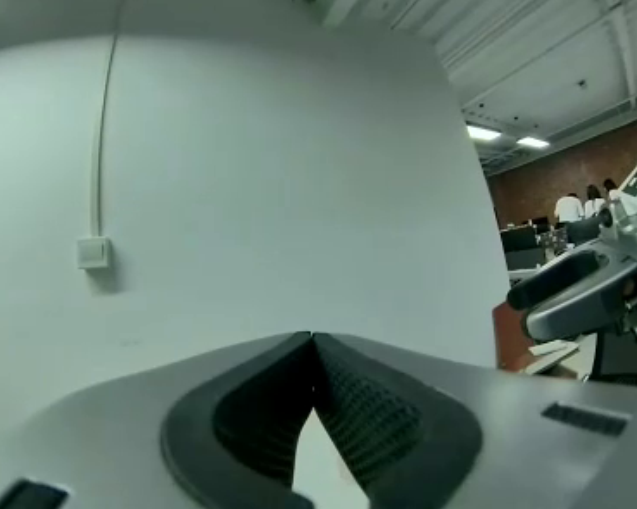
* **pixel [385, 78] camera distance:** 46 in
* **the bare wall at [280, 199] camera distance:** 34 in
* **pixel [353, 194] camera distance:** 39 in
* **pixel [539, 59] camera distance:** 64 in
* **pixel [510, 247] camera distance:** 114 in
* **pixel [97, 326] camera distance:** 24 in
